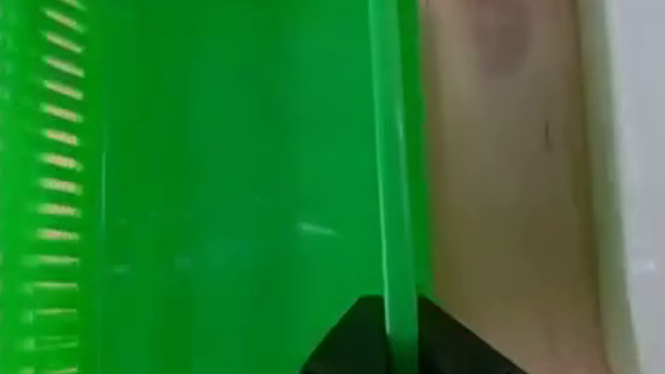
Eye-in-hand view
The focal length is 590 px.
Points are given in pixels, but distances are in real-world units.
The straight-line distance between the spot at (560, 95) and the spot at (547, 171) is 0.9 inches.
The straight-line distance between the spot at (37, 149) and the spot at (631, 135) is 6.7 inches.
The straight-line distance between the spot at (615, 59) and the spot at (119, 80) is 5.9 inches.
